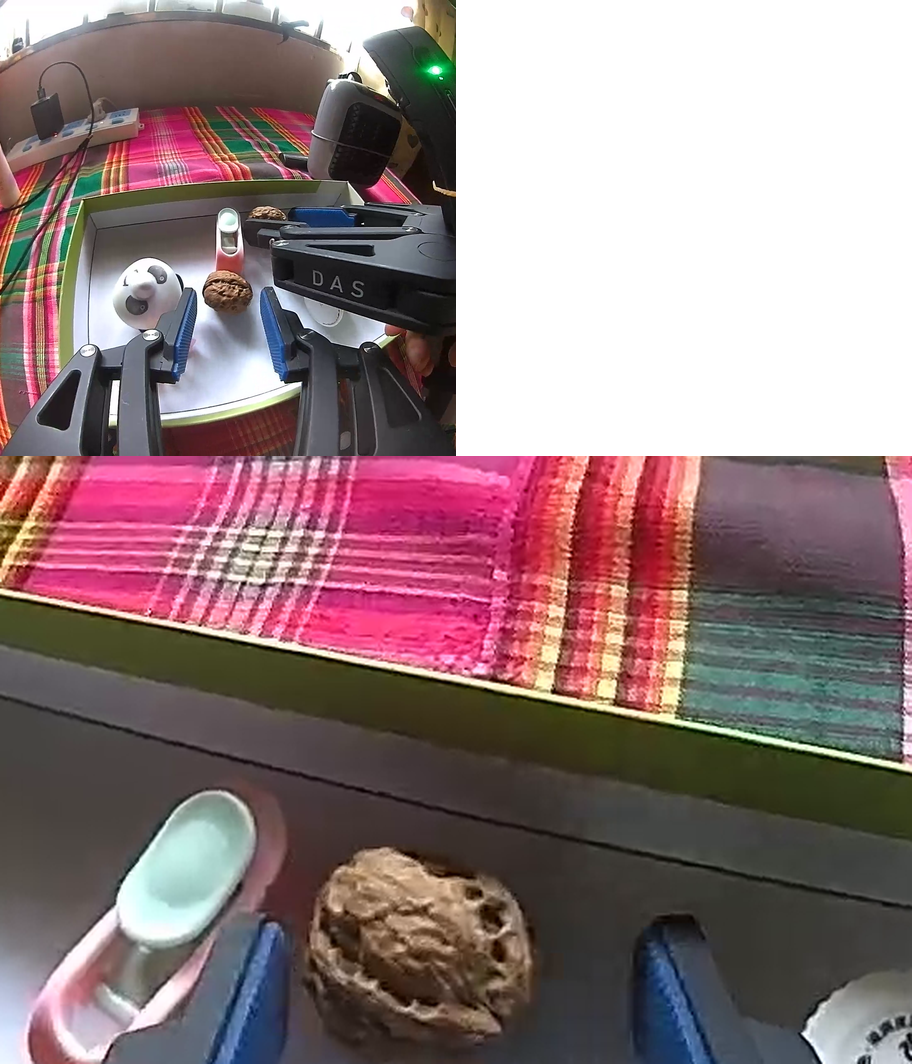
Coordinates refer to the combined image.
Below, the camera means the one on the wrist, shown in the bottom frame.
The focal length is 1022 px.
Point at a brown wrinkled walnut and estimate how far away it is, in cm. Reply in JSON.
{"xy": [422, 947], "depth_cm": 11.1}
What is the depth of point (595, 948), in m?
0.133
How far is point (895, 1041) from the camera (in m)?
0.102
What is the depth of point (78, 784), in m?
0.162
